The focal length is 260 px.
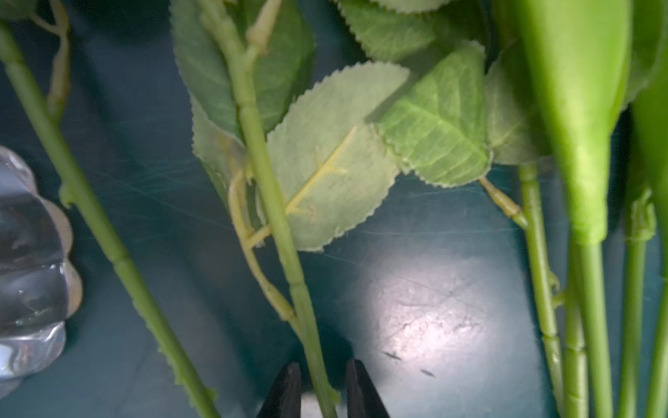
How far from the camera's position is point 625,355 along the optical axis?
0.097 m

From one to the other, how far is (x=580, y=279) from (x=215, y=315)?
0.119 metres

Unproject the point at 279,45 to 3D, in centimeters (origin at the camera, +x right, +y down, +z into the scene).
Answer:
(-1.5, -4.1, 6.9)

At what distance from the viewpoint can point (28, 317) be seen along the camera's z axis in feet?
0.240

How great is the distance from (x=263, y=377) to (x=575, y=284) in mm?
112

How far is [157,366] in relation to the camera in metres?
0.090

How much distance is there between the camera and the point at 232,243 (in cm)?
8.6

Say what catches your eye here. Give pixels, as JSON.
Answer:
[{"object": "thorny rose stem", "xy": [272, 194]}]

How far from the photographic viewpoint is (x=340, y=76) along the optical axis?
0.068 meters

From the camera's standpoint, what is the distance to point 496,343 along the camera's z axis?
0.317ft

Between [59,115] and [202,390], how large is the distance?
9.3cm

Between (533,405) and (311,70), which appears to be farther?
(533,405)

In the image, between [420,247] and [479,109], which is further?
[420,247]

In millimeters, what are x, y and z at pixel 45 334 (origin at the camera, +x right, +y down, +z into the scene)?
(-92, 37, 76)

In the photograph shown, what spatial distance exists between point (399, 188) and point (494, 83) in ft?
0.118

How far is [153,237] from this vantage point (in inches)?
3.30

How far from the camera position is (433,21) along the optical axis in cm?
7.0
